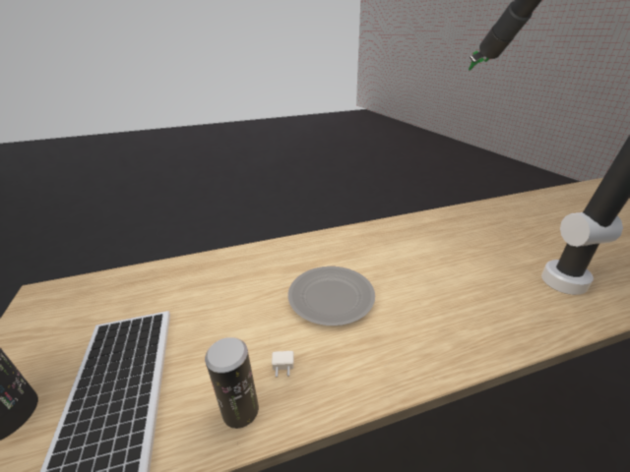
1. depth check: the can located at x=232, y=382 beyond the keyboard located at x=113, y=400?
No.
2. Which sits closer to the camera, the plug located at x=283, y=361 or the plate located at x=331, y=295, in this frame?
The plug.
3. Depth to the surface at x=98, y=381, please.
515 mm.
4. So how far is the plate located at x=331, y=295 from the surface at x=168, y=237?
1661 mm.
